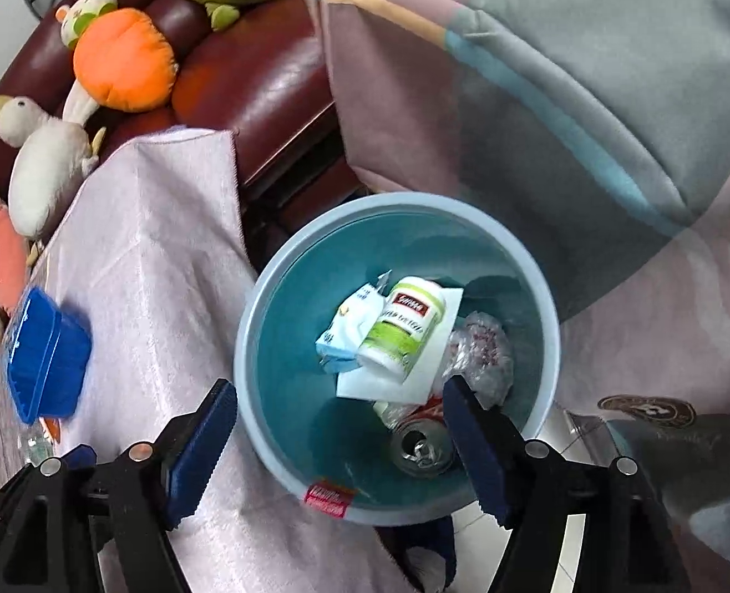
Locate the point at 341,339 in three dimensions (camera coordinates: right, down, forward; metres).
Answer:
(-0.024, 0.044, 0.343)

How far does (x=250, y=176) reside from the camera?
455 mm

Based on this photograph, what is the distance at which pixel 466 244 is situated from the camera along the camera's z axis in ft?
0.853

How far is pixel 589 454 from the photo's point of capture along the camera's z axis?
46.6cm

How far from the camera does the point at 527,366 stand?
0.272m

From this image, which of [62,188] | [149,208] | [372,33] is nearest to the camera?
[372,33]

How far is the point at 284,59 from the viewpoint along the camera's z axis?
0.418m

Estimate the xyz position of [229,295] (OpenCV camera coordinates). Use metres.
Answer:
(-0.132, -0.001, 0.315)

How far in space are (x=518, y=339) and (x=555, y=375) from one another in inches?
4.66

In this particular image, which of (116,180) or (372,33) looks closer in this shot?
(372,33)

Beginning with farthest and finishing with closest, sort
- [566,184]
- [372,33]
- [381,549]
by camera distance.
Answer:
[381,549]
[372,33]
[566,184]

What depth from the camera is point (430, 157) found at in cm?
28.6

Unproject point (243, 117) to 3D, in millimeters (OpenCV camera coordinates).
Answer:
(-172, -261, 423)

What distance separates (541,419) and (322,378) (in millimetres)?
229

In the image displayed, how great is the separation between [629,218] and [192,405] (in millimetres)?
271

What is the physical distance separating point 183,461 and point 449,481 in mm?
196

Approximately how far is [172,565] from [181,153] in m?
0.496

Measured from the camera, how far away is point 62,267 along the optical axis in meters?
0.335

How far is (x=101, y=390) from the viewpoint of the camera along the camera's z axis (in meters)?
0.223

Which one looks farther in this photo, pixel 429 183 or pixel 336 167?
pixel 336 167

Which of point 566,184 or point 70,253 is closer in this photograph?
point 566,184

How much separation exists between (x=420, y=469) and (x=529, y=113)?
256 mm

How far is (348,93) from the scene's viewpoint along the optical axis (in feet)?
0.875
